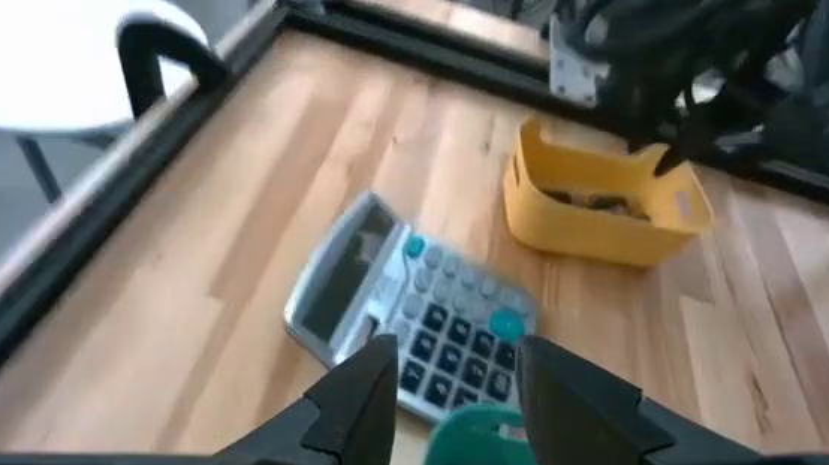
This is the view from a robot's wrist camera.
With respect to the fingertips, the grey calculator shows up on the left side of the frame.
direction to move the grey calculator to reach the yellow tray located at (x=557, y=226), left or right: right
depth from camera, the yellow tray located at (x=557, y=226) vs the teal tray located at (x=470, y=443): farther
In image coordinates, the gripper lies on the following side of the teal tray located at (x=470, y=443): left.
